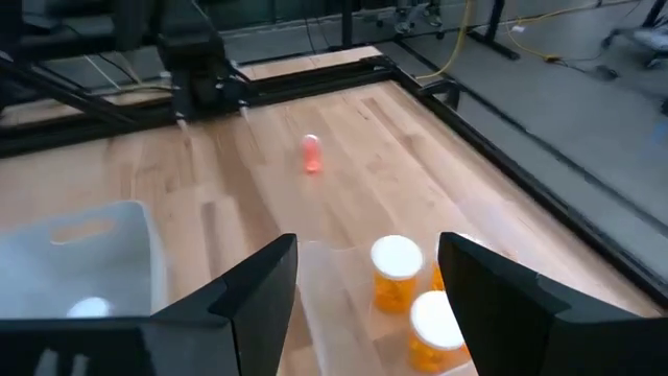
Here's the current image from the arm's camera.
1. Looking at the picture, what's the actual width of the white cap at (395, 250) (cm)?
4.4
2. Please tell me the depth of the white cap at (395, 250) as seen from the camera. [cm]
30.4
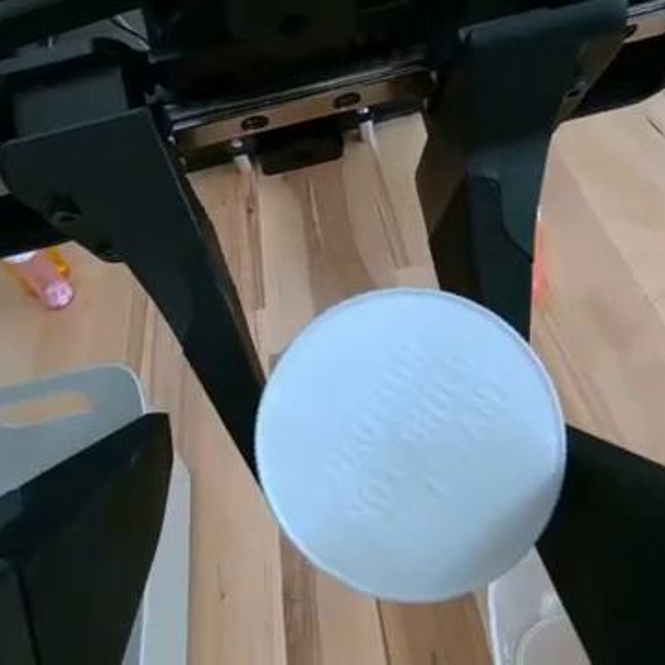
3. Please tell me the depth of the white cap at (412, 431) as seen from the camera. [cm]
8.5
